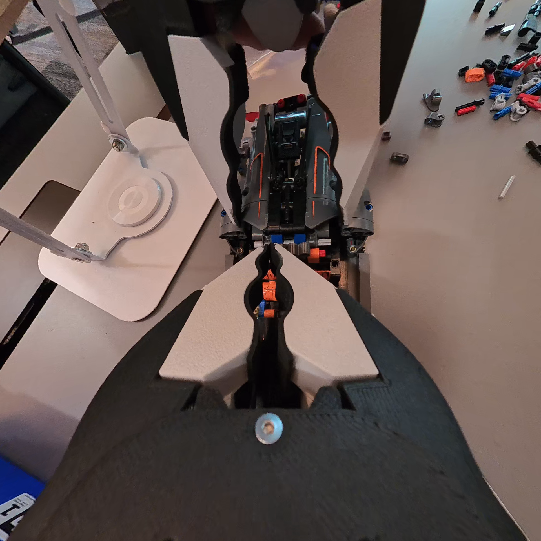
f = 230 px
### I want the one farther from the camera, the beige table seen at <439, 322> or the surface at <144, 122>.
The surface at <144, 122> is further away.

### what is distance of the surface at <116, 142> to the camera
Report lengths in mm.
Depth: 254 millimeters.

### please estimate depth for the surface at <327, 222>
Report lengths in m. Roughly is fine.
It's about 0.16 meters away.

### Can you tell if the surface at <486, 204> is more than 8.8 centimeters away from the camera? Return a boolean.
True

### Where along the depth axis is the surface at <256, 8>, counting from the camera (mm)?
The camera is 98 millimeters from the surface at <256, 8>.

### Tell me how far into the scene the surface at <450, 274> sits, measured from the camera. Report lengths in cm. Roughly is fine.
That's 18 centimeters.

